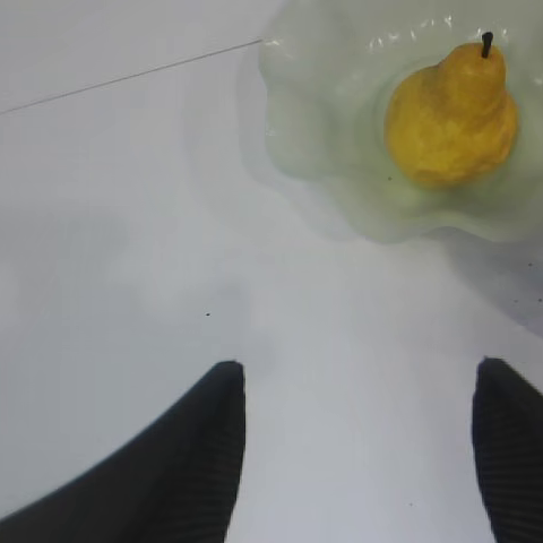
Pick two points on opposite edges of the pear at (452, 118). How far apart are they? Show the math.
True span: about 6.8 cm
Opposite edges: (427, 67), (481, 176)
Apparent span = sqrt((481 - 427)^2 + (176 - 67)^2) = 122 px
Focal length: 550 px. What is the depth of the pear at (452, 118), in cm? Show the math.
Depth = focal length * true span / apparent span = 550 * 6.8 / 122 = 30.7 cm
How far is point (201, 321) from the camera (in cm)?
33.9
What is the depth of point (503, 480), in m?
0.099
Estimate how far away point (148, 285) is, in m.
0.352
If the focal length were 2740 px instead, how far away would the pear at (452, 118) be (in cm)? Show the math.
Depth = focal length * true span / apparent span = 2740 * 6.8 / 122 = 152.7 cm
